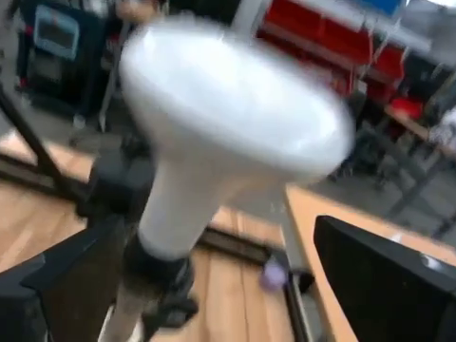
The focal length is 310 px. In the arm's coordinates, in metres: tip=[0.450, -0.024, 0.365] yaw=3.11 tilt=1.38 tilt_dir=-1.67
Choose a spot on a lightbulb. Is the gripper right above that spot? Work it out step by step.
Lightbulb: at (228, 113)
Where the gripper would land: (220, 224)
Offset right in the image ≈ -0.012 m, after correcting for the viewing angle (in raw pixels, the point is right of the landing spot)
Offset up in the image ≈ 0.008 m
Image right, in the arm's axes = (cos(yaw), sin(yaw)) = (cos(3.11), sin(3.11)) = (-1.000, 0.032)
Image up, in the arm's axes = (-sin(yaw), cos(yaw)) = (-0.032, -1.000)
Move = offset right * image right + offset up * image up = -0.012 * (-1.000, 0.032) + 0.008 * (-0.032, -1.000) = (0.012, -0.008) m
New position = tip + move = (0.450, -0.024) + (0.012, -0.008) = (0.462, -0.032) m
Length of the move = sqrt(0.012^2 + (-0.008)^2) = 0.014 m
Lined up (within 0.02 m)? 0.014 < 0.02, so yes
